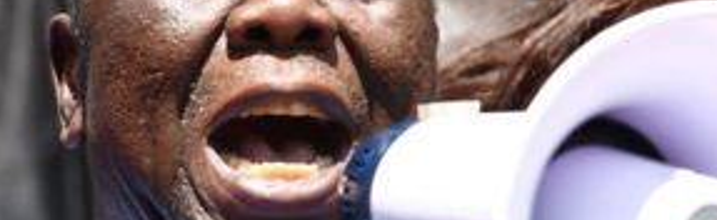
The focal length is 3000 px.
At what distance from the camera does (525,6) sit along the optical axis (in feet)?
12.9

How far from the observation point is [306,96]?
7.20 ft

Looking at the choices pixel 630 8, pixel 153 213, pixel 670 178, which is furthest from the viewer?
pixel 630 8

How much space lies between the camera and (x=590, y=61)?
1.90m

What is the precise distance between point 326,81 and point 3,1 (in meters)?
1.40

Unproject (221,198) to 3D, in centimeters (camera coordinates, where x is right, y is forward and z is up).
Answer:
(-10, 220, -7)

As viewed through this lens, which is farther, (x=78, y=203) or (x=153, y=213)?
(x=78, y=203)

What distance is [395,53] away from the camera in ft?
7.54

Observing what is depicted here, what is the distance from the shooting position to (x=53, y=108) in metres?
3.55

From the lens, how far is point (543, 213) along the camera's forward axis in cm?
196

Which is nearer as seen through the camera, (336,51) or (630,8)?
(336,51)

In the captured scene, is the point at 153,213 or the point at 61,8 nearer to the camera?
the point at 153,213

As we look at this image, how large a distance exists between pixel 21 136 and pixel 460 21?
3.11ft

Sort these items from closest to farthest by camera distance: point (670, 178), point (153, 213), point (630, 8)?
1. point (670, 178)
2. point (153, 213)
3. point (630, 8)

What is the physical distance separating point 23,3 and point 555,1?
0.64 metres

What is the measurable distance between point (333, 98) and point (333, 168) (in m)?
0.05

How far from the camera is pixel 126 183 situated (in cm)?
232

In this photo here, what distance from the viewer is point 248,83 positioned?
7.23 ft

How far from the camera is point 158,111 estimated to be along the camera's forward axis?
226 centimetres

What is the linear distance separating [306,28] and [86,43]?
0.24m

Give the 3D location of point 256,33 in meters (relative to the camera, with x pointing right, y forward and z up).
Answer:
(-0.08, 2.22, 0.06)

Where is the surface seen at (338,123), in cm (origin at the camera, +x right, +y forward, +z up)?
(-1, 223, -1)

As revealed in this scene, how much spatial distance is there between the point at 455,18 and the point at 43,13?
3.03ft
